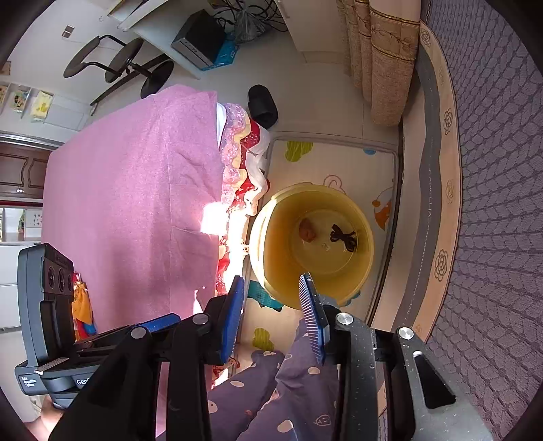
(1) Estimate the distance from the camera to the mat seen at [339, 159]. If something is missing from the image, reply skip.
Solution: approximately 67.3 cm
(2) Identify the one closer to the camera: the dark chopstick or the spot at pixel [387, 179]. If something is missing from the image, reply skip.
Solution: skip
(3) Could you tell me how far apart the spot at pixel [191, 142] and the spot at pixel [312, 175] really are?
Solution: approximately 47.2 cm
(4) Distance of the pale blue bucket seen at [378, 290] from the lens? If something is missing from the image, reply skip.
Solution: skip
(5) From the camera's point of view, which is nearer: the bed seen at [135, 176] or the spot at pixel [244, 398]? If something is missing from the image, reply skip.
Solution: the bed seen at [135, 176]
